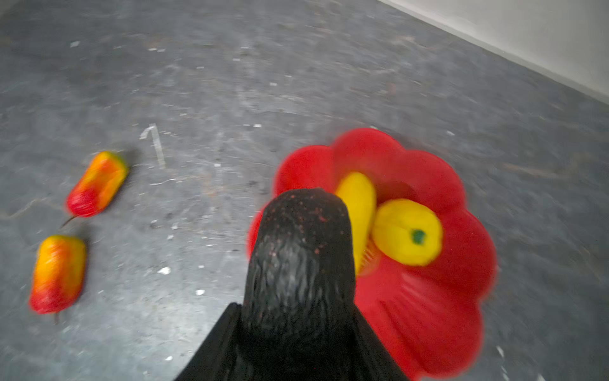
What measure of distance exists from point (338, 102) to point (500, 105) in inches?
9.82

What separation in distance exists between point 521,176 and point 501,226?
80mm

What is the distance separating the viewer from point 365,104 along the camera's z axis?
1.065ft

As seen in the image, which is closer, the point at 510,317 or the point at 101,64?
the point at 510,317

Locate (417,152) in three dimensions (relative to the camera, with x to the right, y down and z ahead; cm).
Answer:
(14.7, -4.1, 25.5)

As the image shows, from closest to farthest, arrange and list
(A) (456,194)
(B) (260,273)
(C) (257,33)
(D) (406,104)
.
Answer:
1. (B) (260,273)
2. (A) (456,194)
3. (D) (406,104)
4. (C) (257,33)

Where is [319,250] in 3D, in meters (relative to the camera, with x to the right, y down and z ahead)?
(0.008, 0.020, 0.074)

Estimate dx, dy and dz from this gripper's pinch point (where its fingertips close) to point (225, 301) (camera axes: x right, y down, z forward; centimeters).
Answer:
(-8.3, 7.6, 16.2)

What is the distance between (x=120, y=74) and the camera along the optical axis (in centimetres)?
33.4

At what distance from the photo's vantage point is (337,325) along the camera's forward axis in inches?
2.79

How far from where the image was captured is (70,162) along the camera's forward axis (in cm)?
29.8

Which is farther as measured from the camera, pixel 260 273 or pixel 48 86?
pixel 48 86

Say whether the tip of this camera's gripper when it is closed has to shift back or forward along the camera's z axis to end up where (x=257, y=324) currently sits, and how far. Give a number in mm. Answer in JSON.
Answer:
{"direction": "back", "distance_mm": 22}

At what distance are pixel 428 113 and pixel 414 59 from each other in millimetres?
92

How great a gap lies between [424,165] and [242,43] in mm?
325

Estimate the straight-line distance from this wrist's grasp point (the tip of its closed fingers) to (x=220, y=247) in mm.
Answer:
200

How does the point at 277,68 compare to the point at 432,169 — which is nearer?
the point at 432,169

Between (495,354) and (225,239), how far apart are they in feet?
1.12

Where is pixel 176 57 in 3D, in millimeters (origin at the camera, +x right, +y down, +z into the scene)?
(-190, -197, 342)

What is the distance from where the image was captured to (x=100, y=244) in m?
0.27

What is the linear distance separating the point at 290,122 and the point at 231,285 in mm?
221

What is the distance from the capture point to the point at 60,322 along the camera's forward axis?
251 mm

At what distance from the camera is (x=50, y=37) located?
0.35 metres

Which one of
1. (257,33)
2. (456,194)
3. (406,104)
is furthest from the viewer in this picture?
(257,33)

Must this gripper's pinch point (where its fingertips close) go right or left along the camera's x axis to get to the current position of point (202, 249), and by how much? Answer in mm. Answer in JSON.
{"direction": "left", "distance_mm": 116}

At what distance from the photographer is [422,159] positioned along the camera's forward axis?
0.835ft

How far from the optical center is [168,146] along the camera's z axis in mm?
304
